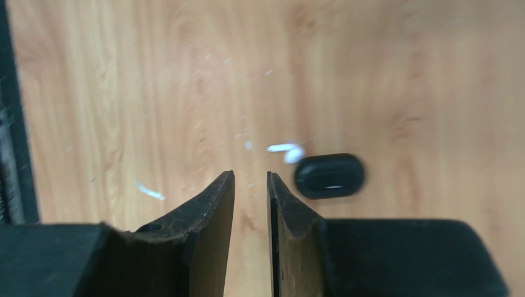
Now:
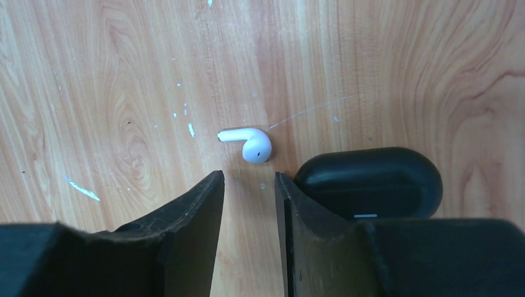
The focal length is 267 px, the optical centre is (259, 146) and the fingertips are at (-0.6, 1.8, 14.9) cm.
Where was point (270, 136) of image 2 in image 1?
[305, 148]
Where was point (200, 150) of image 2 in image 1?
[253, 158]
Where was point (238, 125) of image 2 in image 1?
[280, 142]
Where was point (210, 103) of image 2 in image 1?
[263, 128]
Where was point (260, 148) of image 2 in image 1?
[297, 154]
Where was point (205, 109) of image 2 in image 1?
[259, 132]
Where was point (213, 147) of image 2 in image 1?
[263, 156]
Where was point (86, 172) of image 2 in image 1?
[157, 177]
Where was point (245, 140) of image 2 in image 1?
[286, 151]
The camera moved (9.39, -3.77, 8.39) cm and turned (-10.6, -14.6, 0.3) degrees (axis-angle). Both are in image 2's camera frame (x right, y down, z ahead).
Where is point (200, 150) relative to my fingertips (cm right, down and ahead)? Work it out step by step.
Match in image 1: (253, 158)
Lens distortion: small
Corrected for the turn = (253, 158) rotated by (10.6, 14.6, -0.3) degrees = (323, 108)
Disparity in x = 323 - 200 = 123 px
Pixels from centre = 323 - 259 = 64 px
Depth = (focal length * move right - pixels from centre * move ahead) / disparity = (267 * 9.39 - 64 * 8.39) / 123 = (2507.13 - 536.96) / 123 = 1970.17 / 123 = 16.0 cm
Right of the camera = (x - centre x) * depth / focal length = (200 - 259) * 16.0 / 267 = -3.5 cm
Down from the camera = (y - centre y) * depth / focal length = (150 - 146) * 16.0 / 267 = 0.2 cm
From the fingertips = (right, down, depth) - fingertips = (-3.5, 0.2, 16.0) - (-0.6, 1.8, 14.9) = (-2.9, -1.6, 1.1) cm
Between the fingers? no
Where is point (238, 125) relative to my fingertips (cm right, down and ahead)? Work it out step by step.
Match in image 1: (280, 142)
Lens distortion: small
Corrected for the turn = (280, 142) rotated by (10.6, 14.6, -0.3) degrees = (353, 90)
Disparity in x = 353 - 238 = 115 px
Pixels from centre = 353 - 259 = 94 px
Depth = (focal length * move right - pixels from centre * move ahead) / disparity = (267 * 9.39 - 94 * 8.39) / 115 = (2507.13 - 788.66) / 115 = 1718.47 / 115 = 14.9 cm
Right of the camera = (x - centre x) * depth / focal length = (238 - 259) * 14.9 / 267 = -1.2 cm
Down from the camera = (y - centre y) * depth / focal length = (125 - 146) * 14.9 / 267 = -1.2 cm
From the fingertips = (right, down, depth) - fingertips = (-1.2, -1.2, 14.9) - (-0.6, 1.8, 14.9) = (-0.6, -3.0, 0.0) cm
Between the fingers? no
